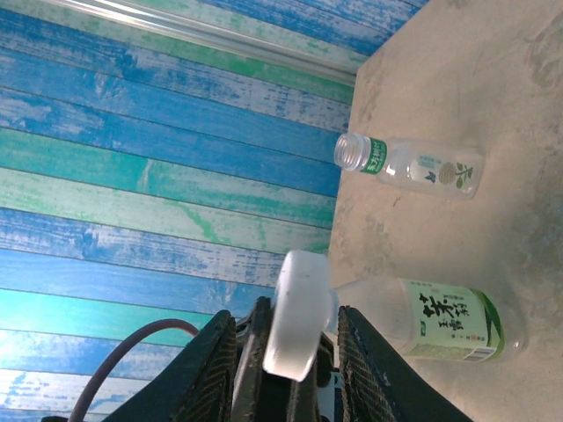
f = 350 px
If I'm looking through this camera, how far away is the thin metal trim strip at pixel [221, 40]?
79.7 cm
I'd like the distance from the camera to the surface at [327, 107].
86.8 cm
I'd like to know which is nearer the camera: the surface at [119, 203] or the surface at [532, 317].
The surface at [532, 317]
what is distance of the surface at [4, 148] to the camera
70.7 cm
